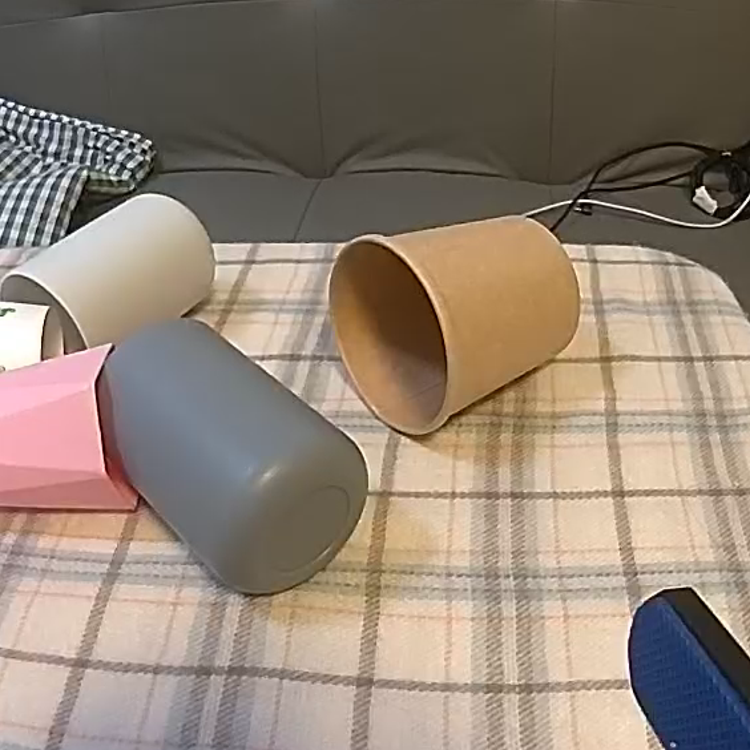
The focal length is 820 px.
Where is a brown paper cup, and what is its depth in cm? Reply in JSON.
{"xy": [454, 322], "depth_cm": 31.6}
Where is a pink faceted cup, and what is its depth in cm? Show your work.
Location: (15, 444)
Endpoints: (0, 375), (26, 508)
Apparent size = √((26 - 0)² + (508 - 375)²) = 136 px
Physical size ≈ 5.6 cm
Distance = focal length × physical size / apparent size = 820 × 5.6 / 136 = 33.8 cm
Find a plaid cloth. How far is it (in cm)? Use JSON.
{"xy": [427, 721], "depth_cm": 25.3}
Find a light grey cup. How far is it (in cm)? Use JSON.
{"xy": [117, 265], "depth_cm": 39.3}
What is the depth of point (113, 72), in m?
1.04
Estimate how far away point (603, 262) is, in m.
0.46
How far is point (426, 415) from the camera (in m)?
0.37
